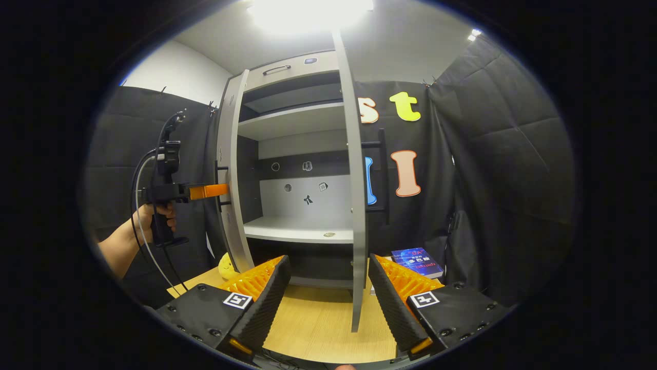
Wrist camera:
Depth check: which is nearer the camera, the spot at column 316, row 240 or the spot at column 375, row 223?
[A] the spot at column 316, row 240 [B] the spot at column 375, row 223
[A] the spot at column 316, row 240
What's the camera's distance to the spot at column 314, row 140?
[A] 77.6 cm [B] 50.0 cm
[A] 77.6 cm
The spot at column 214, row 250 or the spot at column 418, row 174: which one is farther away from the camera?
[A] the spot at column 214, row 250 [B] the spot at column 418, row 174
[A] the spot at column 214, row 250
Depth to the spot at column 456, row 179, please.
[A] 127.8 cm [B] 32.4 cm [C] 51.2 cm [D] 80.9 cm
[D] 80.9 cm
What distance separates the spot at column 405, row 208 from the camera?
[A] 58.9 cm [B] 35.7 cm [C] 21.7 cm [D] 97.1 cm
[D] 97.1 cm
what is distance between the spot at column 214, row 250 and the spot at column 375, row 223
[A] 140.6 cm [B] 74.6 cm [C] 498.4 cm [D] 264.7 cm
[A] 140.6 cm
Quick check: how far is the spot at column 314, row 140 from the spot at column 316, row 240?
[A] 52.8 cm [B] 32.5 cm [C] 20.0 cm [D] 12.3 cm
[A] 52.8 cm
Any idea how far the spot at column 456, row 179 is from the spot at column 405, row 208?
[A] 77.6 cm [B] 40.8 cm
[B] 40.8 cm
